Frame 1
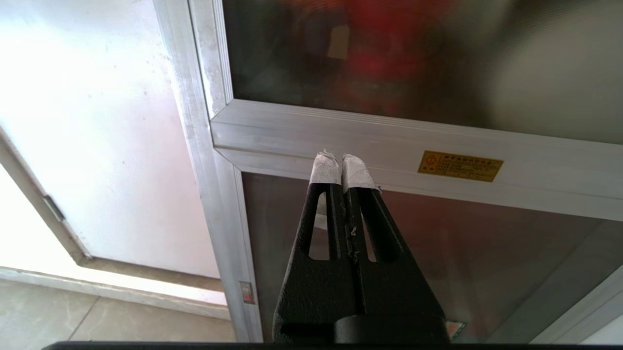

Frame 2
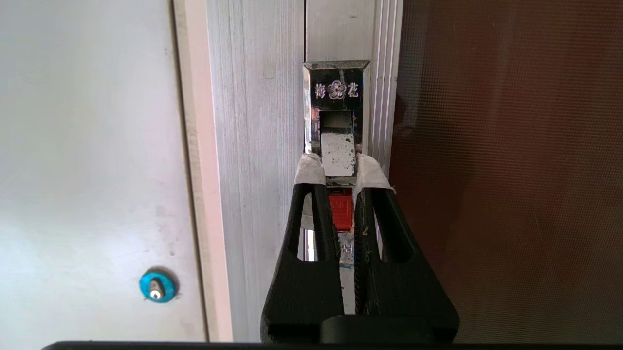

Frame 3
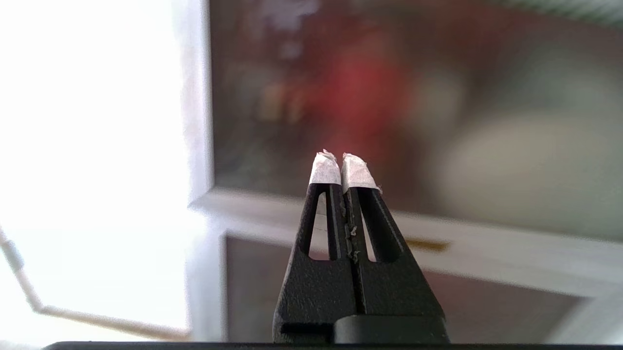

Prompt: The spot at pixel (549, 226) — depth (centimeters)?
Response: 39.0cm

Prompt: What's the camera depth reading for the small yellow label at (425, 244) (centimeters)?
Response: 43.0cm

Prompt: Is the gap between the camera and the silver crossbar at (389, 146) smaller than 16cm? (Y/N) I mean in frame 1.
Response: N

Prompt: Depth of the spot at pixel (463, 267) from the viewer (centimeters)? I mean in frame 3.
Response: 44.3cm

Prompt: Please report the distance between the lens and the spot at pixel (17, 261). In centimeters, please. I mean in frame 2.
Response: 42.1cm

